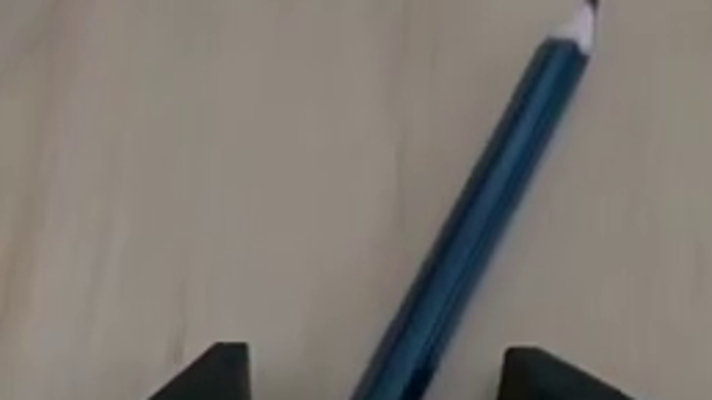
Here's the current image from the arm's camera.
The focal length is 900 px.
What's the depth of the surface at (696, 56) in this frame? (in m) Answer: 0.129 m
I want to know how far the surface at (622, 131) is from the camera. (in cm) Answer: 12.4 cm
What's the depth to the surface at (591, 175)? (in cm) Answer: 12.2 cm
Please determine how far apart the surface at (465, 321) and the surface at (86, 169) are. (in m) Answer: 0.058 m
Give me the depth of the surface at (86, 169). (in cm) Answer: 12.7 cm
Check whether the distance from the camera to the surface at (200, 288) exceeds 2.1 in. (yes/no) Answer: yes
